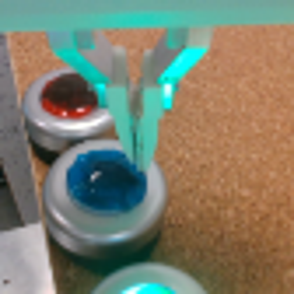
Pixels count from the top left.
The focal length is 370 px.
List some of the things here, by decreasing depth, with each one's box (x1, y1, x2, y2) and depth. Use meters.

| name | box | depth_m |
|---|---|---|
| gray metal bracket | [0, 35, 38, 224] | 1.137 |
| red push button | [42, 74, 98, 119] | 0.234 |
| blue push button | [66, 150, 147, 214] | 0.192 |

